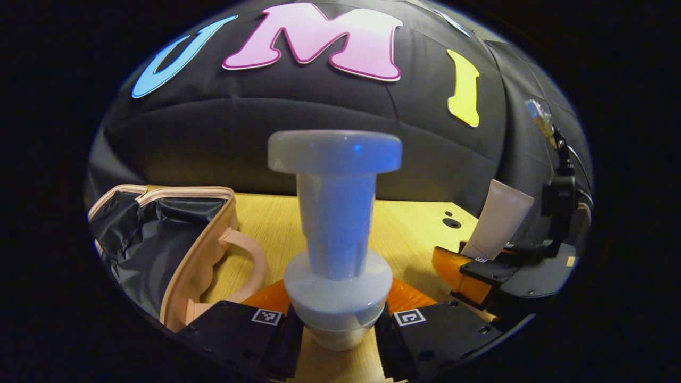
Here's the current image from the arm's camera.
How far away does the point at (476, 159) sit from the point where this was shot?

Maybe 439 mm.

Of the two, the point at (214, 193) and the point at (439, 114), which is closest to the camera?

Should be the point at (214, 193).

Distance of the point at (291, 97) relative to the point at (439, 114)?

Best guess: 340 mm.

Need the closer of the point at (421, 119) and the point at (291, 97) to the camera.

The point at (291, 97) is in front.

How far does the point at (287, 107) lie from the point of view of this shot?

Looks like 271 mm.

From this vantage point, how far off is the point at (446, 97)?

Close to 303 mm.

